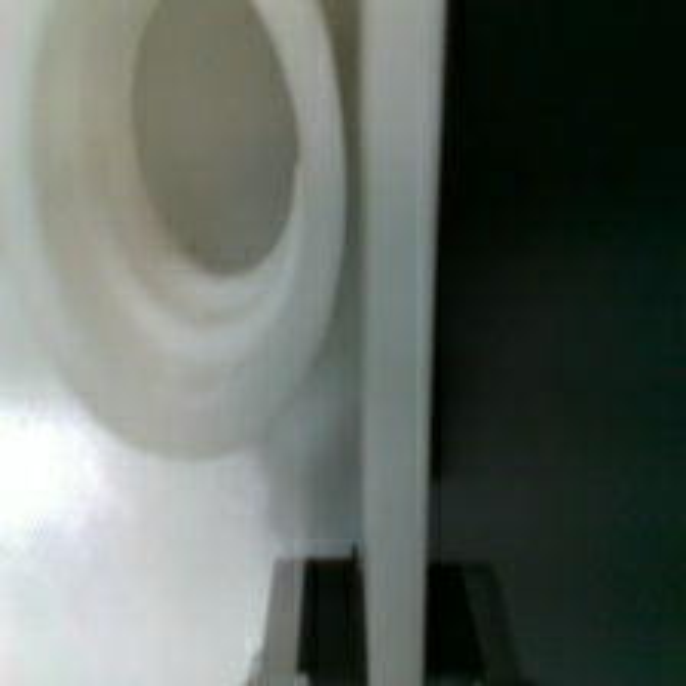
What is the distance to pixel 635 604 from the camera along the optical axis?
0.397ft
